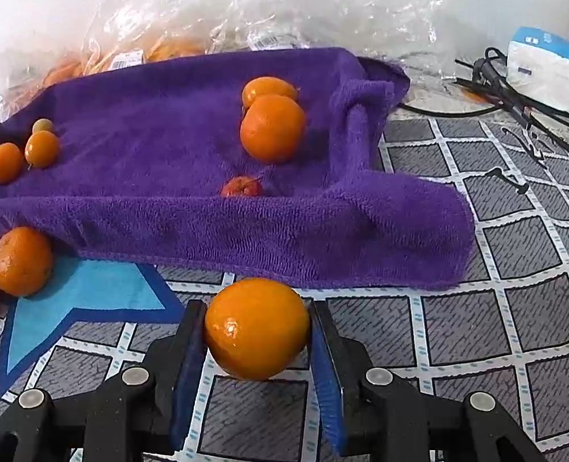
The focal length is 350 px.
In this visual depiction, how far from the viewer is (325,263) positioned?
0.489 feet

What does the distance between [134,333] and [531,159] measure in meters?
0.276

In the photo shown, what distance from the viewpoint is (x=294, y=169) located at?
20.7 centimetres

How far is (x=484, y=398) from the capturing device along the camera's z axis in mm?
65

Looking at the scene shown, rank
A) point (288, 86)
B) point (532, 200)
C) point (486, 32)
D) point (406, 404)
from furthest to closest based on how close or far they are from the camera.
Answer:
1. point (486, 32)
2. point (288, 86)
3. point (532, 200)
4. point (406, 404)

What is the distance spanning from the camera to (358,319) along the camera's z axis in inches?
5.59

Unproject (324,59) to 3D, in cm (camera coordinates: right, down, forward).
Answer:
(3.6, -14.6, 27.4)

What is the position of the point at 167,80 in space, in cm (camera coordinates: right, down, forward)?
(-11.1, -14.5, 30.2)

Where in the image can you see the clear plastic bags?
(279,0)

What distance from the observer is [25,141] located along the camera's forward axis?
0.271 meters

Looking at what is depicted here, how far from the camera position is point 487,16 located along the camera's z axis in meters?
0.350

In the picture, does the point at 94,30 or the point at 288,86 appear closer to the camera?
the point at 288,86

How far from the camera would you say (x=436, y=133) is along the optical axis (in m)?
0.228

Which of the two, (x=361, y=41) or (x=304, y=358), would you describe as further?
(x=361, y=41)

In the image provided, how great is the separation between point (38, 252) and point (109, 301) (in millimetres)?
52

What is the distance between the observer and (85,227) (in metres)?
0.159

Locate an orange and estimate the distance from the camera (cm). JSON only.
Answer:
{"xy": [257, 328], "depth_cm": 9.8}

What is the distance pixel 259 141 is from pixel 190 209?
7.0 centimetres

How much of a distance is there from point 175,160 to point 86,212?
86mm
